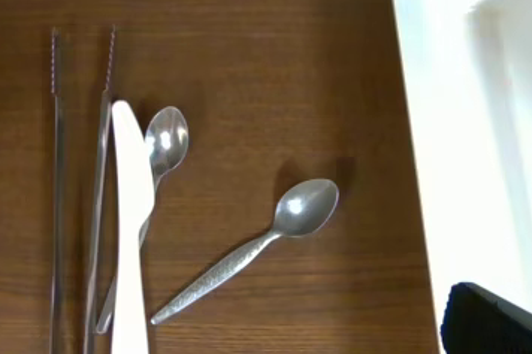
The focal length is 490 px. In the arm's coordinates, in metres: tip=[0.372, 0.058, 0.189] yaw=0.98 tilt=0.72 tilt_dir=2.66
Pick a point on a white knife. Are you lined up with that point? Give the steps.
White knife: at (127, 260)
Going straight down, the gripper lands at: (246, 283)
Error right in the picture ≈ -0.071 m
Error up in the picture ≈ 0.013 m
Picture right, in the arm's axes = (cos(yaw), sin(yaw)) = (cos(0.98), sin(0.98)) = (0.557, 0.830)
Picture up, in the arm's axes = (-sin(yaw), cos(yaw)) = (-0.830, 0.557)
Move = error right × picture right + error up × picture up = -0.071 × (0.557, 0.830) + 0.013 × (-0.830, 0.557) = (-0.050, -0.052) m
Target = tip + move = (0.372, 0.058) + (-0.050, -0.052) = (0.322, 0.006) m
Distance to move = √((-0.050)² + (-0.052)²) = 0.072 m
Lined up (within 0.02 m)? 0.072 ≥ 0.02, so no
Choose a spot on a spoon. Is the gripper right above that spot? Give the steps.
Spoon: at (166, 139)
Going straight down, the gripper lands at: (246, 283)
Error right in the picture ≈ -0.046 m
Error up in the picture ≈ 0.083 m
Picture right, in the arm's axes = (cos(yaw), sin(yaw)) = (cos(0.98), sin(0.98)) = (0.557, 0.830)
Picture up, in the arm's axes = (-sin(yaw), cos(yaw)) = (-0.830, 0.557)
Move = error right × picture right + error up × picture up = -0.046 × (0.557, 0.830) + 0.083 × (-0.830, 0.557) = (-0.095, 0.008) m
Target = tip + move = (0.372, 0.058) + (-0.095, 0.008) = (0.277, 0.066) m
Distance to move = √((-0.095)² + 0.008²) = 0.095 m
Lined up (within 0.02 m)? 0.095 ≥ 0.02, so no
